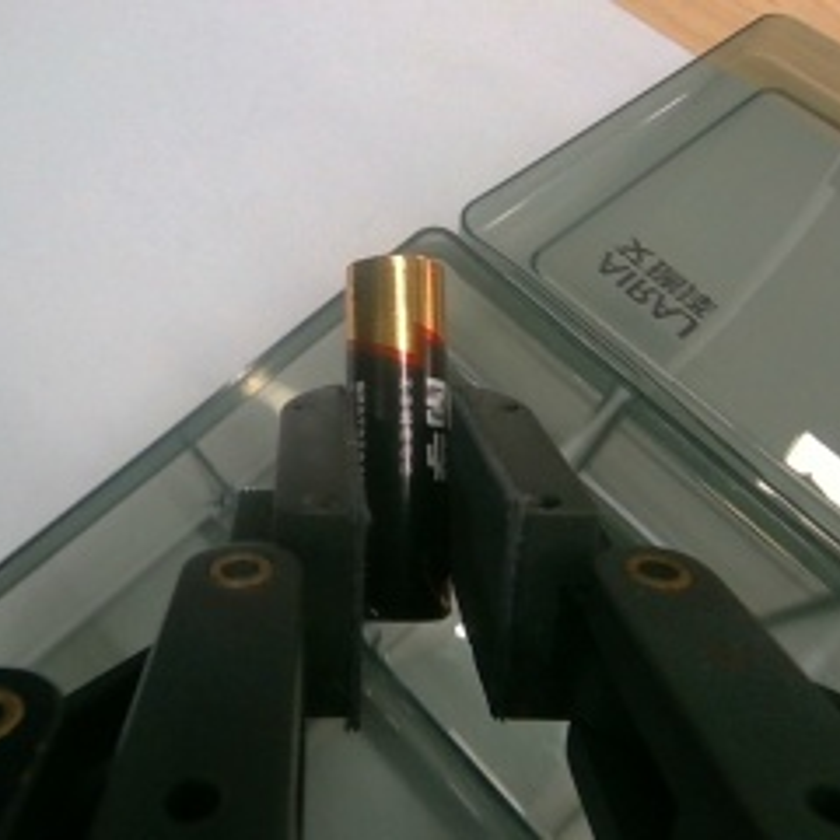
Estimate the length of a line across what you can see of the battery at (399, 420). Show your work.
Real span ≈ 4.7 cm
Edge pixels: (399, 257), (399, 617)
Span in the image = 617 − 257 = 360 px
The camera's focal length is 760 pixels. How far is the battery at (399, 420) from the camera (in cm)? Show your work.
Depth = focal length × real span / span in the image = 760 × 4.7 / 360 = 9.9 cm
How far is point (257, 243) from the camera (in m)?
0.20
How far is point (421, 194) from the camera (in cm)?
20.4
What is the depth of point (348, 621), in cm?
7.6
